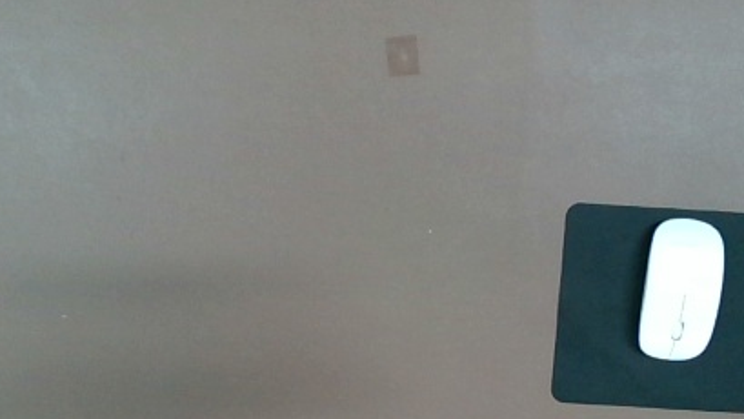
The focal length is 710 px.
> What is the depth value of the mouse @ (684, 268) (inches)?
21.4 in
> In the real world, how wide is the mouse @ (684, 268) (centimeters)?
6.1 cm
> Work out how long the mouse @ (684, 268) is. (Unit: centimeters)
11.2 cm
